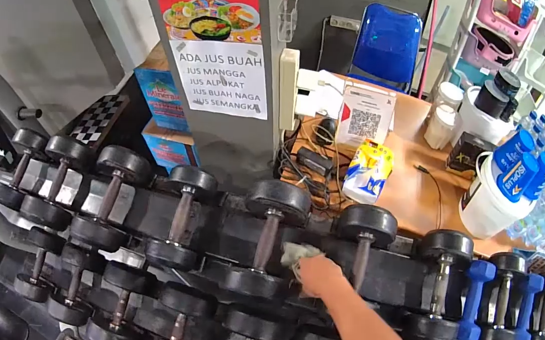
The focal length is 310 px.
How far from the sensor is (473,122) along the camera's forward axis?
86.1 centimetres

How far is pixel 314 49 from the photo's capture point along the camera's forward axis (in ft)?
7.167

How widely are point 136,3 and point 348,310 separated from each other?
108.3cm

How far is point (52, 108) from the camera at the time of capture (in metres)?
1.317

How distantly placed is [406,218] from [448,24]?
3642 mm

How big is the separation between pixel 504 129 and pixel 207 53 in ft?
3.007

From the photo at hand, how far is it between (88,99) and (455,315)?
154.3 cm

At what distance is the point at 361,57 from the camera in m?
1.799

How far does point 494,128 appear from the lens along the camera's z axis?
79.6cm

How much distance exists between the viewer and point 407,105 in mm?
1116

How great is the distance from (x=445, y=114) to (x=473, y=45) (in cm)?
107.2

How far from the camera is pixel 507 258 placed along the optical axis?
59.2 centimetres

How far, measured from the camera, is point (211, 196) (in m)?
0.746

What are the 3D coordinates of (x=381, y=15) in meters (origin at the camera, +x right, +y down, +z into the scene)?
(0.683, -0.951, 1.649)

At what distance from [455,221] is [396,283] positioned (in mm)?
334

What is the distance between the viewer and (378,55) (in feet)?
5.668

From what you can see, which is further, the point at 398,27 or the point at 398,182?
the point at 398,27

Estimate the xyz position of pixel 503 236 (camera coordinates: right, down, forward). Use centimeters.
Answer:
(77.3, 18.2, 79.9)

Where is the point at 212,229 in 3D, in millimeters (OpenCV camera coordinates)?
(-150, 149, 764)
